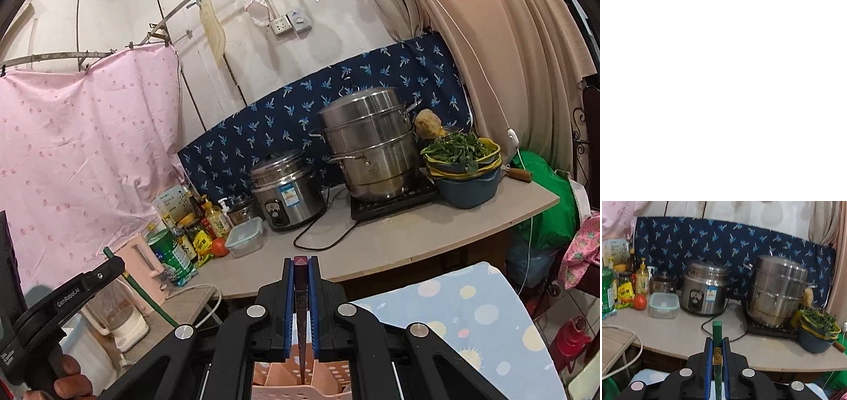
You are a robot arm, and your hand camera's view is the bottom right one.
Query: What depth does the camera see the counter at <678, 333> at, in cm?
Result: About 62.7 centimeters from the camera.
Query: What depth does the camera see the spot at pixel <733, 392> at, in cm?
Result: About 6.6 centimeters from the camera.
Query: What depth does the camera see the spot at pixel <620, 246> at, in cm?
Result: About 83.9 centimeters from the camera.
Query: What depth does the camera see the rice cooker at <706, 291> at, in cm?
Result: About 75.6 centimeters from the camera.
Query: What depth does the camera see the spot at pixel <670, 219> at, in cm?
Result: About 90.4 centimeters from the camera.
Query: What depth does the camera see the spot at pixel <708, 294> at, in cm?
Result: About 76.2 centimeters from the camera.
